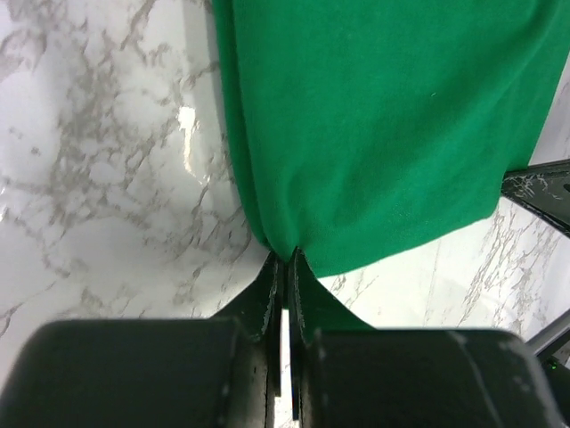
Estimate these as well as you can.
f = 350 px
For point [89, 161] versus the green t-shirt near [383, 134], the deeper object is the green t-shirt near [383, 134].
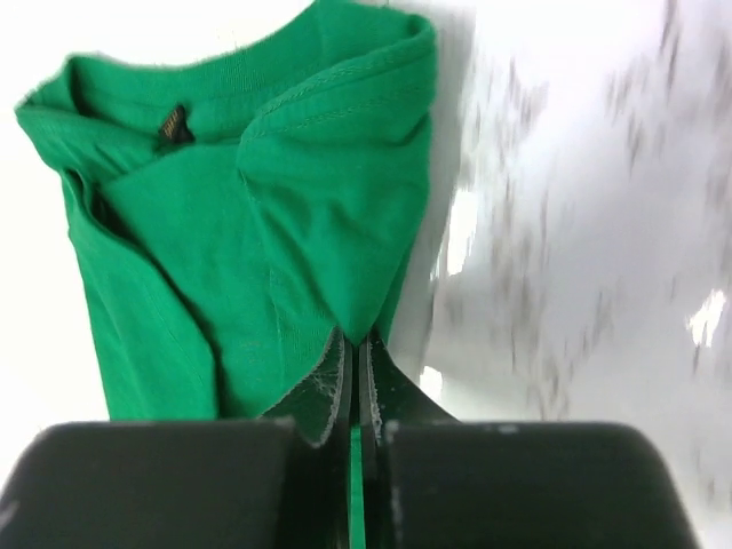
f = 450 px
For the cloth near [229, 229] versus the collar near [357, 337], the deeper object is the cloth.
